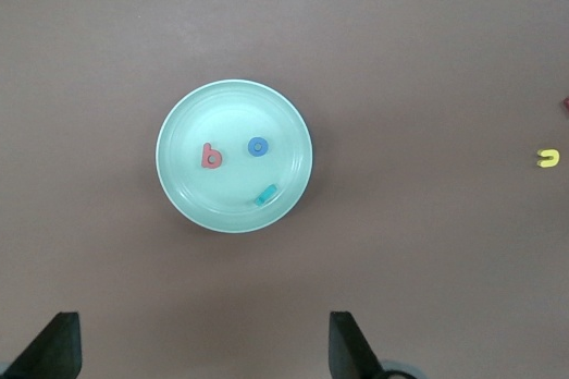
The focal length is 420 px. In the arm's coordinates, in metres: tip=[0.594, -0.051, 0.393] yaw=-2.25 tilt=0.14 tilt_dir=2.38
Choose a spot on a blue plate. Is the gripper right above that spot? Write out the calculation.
Blue plate: pixel (233, 143)
Going straight down, the gripper lands at: (228, 140)
Error right in the image ≈ 0.007 m
Error up in the image ≈ -0.004 m
Image right, in the arm's axes = (cos(yaw), sin(yaw)) = (cos(-2.25), sin(-2.25)) = (-0.628, -0.778)
Image up, in the arm's axes = (-sin(yaw), cos(yaw)) = (0.778, -0.628)
Move = error right × image right + error up × image up = 0.007 × (-0.628, -0.778) + (-0.004) × (0.778, -0.628) = (-0.008, -0.003) m
Goal = tip + move = (0.594, -0.051) + (-0.008, -0.003) = (0.586, -0.054) m
Distance to move = √((-0.008)² + (-0.003)²) = 0.009 m
Lined up (within 0.02 m)? 0.009 < 0.02, so yes
